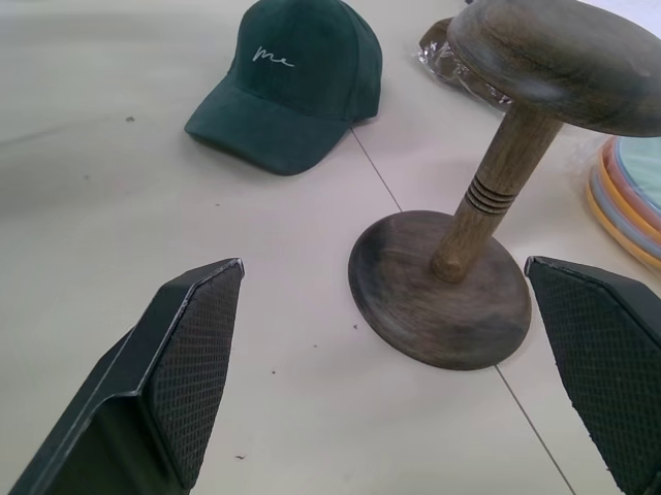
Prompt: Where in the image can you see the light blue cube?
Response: I don't see any light blue cube in this image.

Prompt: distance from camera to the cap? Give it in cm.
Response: 41.9 cm

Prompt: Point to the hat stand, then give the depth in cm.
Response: (476, 237), 29.1 cm

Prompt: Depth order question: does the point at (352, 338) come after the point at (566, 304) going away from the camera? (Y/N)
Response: Y

